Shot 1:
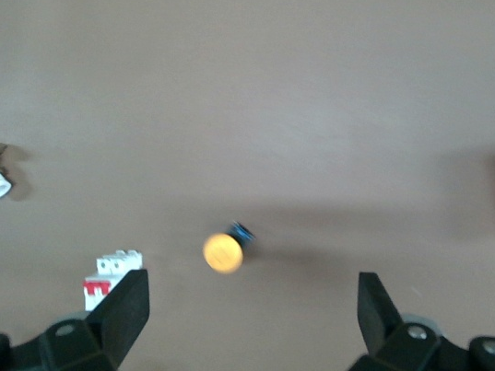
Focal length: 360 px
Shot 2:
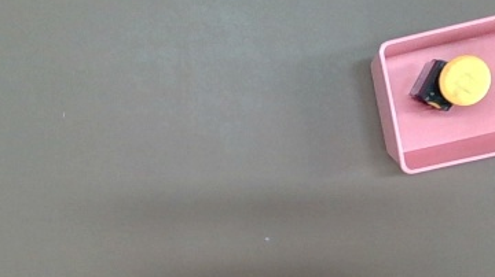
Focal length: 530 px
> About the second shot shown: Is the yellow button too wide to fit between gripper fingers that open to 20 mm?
Yes.
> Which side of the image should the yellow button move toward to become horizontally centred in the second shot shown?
Left.
